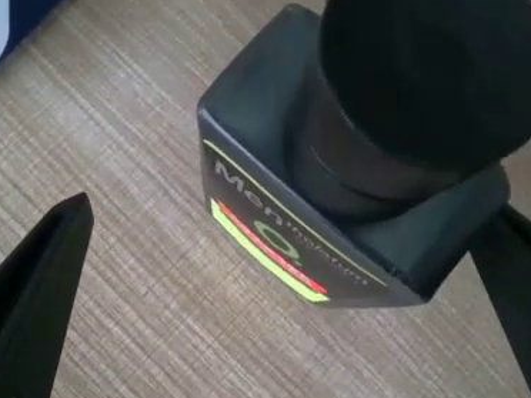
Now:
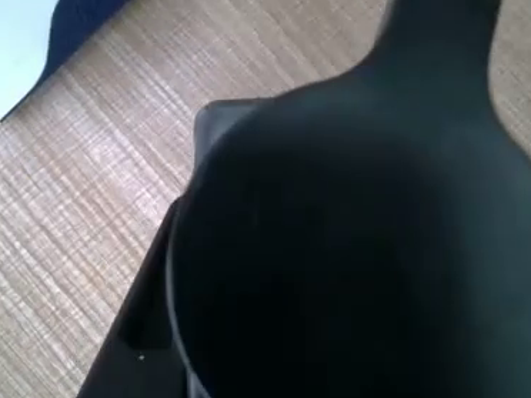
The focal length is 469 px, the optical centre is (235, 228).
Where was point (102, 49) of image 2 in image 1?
[62, 23]
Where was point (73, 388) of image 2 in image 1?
hidden
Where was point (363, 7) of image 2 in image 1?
out of view
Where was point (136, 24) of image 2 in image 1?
out of view
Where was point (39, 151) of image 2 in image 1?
[8, 118]
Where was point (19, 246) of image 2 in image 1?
out of view
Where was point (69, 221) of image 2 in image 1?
[38, 178]
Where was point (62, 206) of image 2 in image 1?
[31, 165]
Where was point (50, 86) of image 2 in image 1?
[16, 57]
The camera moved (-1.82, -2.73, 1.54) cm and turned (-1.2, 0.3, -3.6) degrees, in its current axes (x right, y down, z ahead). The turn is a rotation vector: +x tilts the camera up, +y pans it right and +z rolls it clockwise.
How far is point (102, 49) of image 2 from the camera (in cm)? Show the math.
Match in image 1: (62, 23)
Lens distortion: small
Corrected for the turn = (62, 23) rotated by (1.2, -0.3, 3.6) degrees = (71, 0)
Disparity in y = 0 - 49 = -49 px
Pixels from centre = 0 - 228 = -228 px
Depth = (focal length * move down - pixels from centre * move ahead) / disparity = (469 * (-2.73) - (-228) * 1.54) / (-49) = (-1280.37 - (-351.12)) / (-49) = -929.25 / (-49) = 19.0 cm
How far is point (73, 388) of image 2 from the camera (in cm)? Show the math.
Match in image 1: hidden, so can't triangulate
Estimated depth: about 16.8 cm
